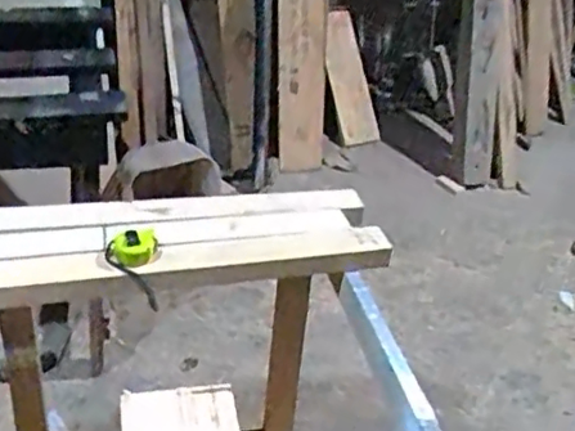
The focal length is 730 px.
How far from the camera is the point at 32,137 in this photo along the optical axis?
5.378 feet

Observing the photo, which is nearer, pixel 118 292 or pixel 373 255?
pixel 373 255

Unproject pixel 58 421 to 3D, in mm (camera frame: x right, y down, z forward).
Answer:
(-577, 519, 1825)

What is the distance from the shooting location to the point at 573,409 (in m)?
1.993

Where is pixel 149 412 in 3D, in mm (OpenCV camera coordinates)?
(-154, 221, 817)

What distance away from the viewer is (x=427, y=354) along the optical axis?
6.989 feet

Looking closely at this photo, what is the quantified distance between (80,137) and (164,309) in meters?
0.795

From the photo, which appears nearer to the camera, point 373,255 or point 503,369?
point 373,255

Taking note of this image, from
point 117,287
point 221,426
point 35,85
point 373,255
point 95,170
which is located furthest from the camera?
point 117,287

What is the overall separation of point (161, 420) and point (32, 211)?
1.773 ft

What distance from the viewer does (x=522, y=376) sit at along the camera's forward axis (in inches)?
80.82

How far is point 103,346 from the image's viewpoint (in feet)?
6.531

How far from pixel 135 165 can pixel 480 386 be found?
1.533 metres

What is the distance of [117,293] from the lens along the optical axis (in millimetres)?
2213

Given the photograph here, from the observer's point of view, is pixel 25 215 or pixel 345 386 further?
pixel 345 386

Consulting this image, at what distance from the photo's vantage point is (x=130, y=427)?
804mm

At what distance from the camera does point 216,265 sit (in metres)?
1.087

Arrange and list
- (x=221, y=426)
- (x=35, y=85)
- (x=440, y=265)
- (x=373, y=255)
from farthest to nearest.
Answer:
(x=440, y=265) > (x=35, y=85) > (x=373, y=255) > (x=221, y=426)

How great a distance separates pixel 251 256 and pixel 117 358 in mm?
1021

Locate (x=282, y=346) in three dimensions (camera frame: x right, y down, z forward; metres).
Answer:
(-0.011, 0.281, 1.572)

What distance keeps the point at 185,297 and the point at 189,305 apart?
4.7 cm

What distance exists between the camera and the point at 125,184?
9.085 ft

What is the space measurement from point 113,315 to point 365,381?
76.6cm
